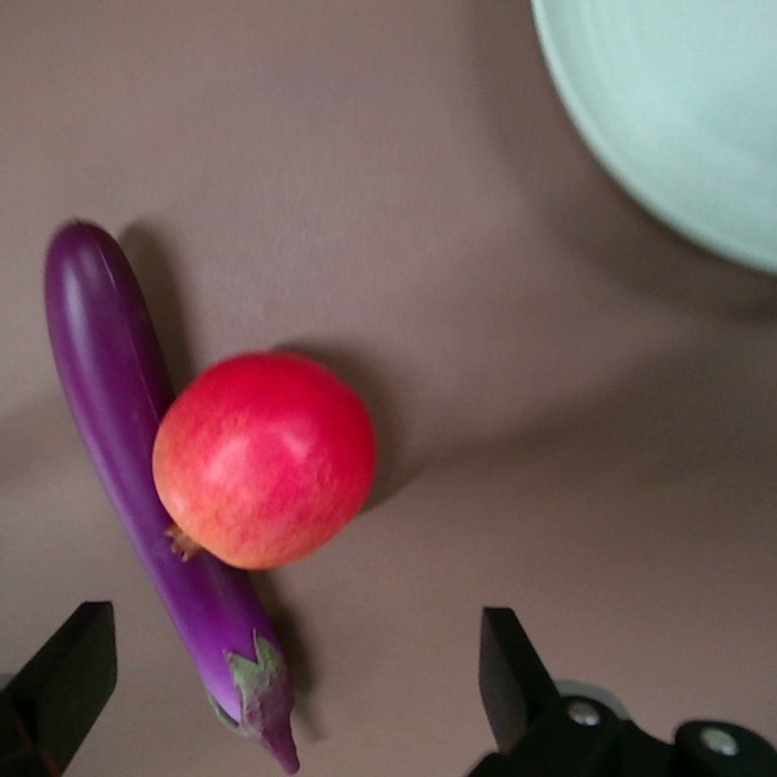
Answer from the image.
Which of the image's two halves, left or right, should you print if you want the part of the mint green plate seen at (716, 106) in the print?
right
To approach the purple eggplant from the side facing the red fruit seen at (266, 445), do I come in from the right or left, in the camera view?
right
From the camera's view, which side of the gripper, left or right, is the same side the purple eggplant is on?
left
